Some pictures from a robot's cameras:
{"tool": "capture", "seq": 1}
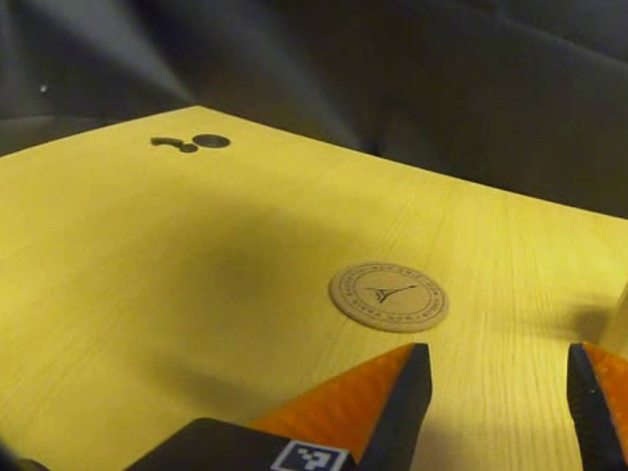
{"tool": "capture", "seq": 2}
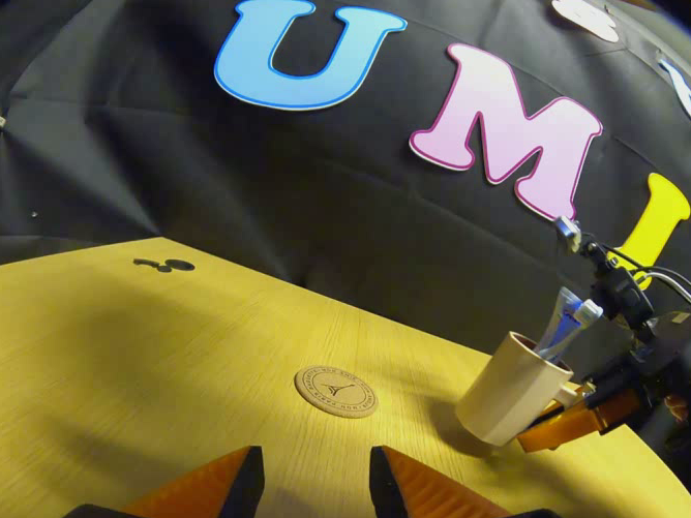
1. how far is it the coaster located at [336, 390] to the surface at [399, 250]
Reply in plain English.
It comes to 0.369 m.
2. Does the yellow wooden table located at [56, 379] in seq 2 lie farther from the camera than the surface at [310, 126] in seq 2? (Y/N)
N
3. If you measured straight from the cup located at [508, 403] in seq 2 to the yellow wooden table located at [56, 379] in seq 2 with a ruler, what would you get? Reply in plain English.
Approximately 0.390 m.
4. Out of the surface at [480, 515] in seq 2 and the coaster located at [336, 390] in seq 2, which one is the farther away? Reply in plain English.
That would be the coaster located at [336, 390] in seq 2.
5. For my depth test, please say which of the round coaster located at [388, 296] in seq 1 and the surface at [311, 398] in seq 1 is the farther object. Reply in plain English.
The round coaster located at [388, 296] in seq 1, I'd say.
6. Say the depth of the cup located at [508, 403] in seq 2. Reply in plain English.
Its depth is about 0.255 m.
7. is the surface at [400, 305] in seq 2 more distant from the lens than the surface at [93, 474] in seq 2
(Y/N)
Y
